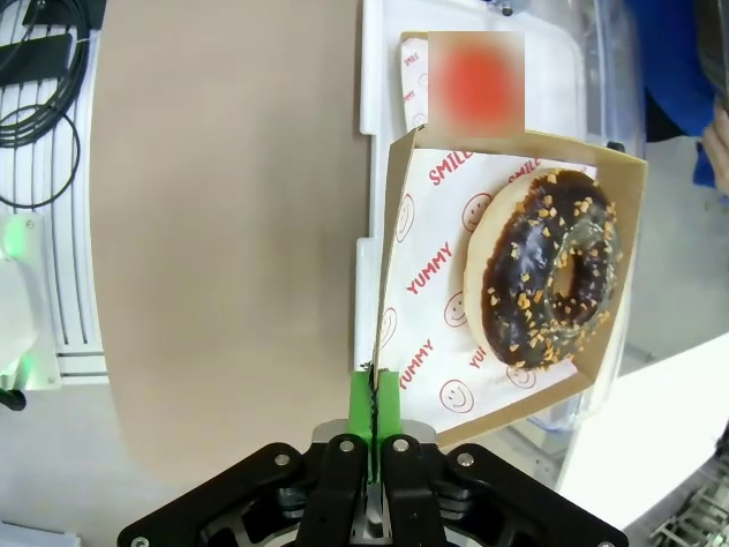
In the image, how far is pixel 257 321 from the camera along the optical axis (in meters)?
0.40

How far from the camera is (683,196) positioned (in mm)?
2108

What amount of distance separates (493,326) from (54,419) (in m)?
1.50

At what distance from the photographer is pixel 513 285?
152 mm

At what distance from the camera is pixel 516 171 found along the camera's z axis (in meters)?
0.17

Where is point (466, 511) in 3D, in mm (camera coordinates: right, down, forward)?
(26, 60, 91)

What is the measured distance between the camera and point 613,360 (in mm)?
346

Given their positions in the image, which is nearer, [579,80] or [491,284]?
[491,284]

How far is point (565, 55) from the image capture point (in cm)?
45.2

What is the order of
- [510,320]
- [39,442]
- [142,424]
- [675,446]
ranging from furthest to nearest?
[39,442] > [675,446] > [142,424] > [510,320]

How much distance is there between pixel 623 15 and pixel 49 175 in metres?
0.65

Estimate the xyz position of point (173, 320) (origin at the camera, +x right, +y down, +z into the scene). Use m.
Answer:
(-0.181, 0.043, 0.366)

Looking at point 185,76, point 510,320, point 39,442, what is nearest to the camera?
point 510,320

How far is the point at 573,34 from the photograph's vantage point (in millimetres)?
440

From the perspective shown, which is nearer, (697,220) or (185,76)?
(185,76)

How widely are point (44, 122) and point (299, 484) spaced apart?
533 millimetres

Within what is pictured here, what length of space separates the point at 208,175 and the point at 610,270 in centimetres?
32.5

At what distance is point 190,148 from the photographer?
1.123 feet

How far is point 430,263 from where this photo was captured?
16.5 cm

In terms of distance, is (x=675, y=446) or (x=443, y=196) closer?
(x=443, y=196)

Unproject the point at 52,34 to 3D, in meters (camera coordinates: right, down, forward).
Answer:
(-0.394, -0.305, 0.355)

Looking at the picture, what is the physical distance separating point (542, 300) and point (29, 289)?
1.797 ft

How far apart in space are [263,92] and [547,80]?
1.131 feet
